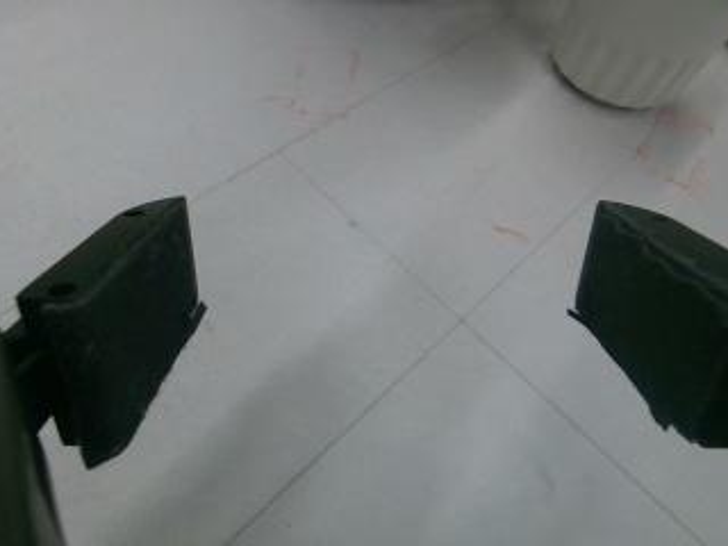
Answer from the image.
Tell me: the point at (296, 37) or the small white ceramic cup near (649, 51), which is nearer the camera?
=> small white ceramic cup near (649, 51)
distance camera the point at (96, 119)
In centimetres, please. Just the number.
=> 18.4
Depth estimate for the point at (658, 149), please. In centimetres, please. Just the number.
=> 21.0
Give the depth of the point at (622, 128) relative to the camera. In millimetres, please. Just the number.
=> 215
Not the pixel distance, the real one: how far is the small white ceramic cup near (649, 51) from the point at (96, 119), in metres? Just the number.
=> 0.212
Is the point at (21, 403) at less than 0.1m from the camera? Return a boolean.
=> true
